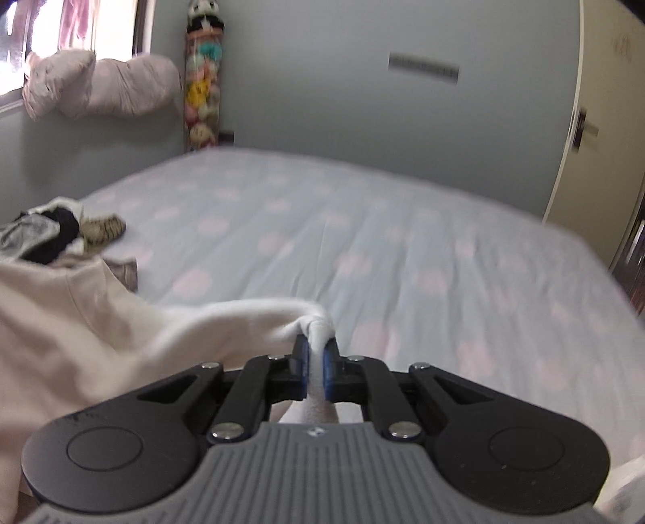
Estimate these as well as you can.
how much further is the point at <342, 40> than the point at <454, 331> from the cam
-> 3 feet
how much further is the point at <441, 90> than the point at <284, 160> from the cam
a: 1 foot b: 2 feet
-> a
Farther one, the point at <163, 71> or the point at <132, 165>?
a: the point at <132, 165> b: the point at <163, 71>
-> a
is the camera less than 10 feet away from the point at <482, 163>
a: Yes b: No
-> a
